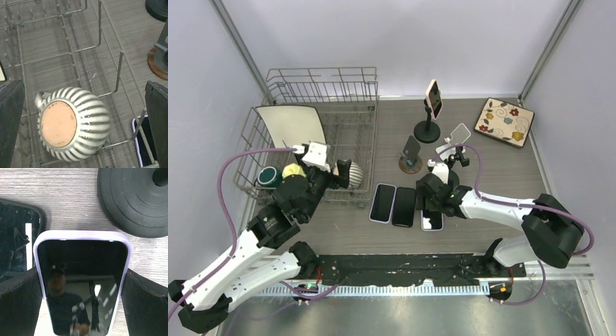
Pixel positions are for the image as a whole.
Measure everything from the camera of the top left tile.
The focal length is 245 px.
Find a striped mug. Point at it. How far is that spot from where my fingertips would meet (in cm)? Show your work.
Where the fingertips would meet: at (84, 86), depth ~ 14.9 cm
Striped mug: at (72, 123), depth ~ 30.8 cm
Ahead = object depth - fingertip depth = 30.8 - 14.9 = 15.9 cm
Right of the fingertips ~ -1.9 cm
Down from the fingertips ~ 6.7 cm
Straight-line distance = sqrt(ahead**2 + right**2 + down**2) = sqrt(15.9**2 + (-1.9)**2 + 6.7**2) = 17.4 cm
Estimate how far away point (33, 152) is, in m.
0.411
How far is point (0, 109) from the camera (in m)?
0.107
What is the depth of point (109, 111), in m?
0.456
